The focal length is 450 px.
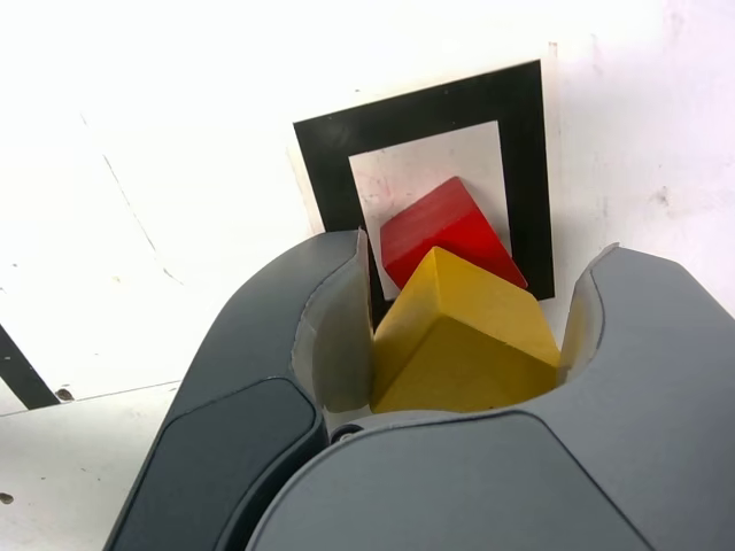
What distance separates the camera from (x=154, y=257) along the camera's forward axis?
204 millimetres

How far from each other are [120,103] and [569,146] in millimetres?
180

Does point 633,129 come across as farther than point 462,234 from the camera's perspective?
Yes

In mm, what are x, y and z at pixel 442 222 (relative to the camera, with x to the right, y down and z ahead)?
(29, -20, 163)

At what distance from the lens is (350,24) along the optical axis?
0.162 m

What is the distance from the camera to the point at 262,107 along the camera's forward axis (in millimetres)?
174

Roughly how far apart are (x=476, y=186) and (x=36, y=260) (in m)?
0.201

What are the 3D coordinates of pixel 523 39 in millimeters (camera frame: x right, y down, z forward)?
(59, -87, 164)

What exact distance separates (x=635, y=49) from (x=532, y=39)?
1.56 inches

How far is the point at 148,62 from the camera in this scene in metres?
0.167

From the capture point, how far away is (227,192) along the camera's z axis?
0.623 ft

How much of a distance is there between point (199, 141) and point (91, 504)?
9.76 inches

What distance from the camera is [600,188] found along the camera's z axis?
191 millimetres

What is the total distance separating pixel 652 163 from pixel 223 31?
0.587 feet

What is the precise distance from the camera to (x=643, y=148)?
183 millimetres

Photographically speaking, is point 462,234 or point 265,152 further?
point 265,152

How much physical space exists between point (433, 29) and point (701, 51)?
0.101 meters

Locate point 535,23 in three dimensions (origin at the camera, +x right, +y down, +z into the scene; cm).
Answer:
(6.3, -9.2, 16.2)

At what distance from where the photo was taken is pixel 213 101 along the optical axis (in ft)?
0.568

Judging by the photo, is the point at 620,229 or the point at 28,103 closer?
the point at 28,103

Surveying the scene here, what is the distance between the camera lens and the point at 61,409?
0.245 metres
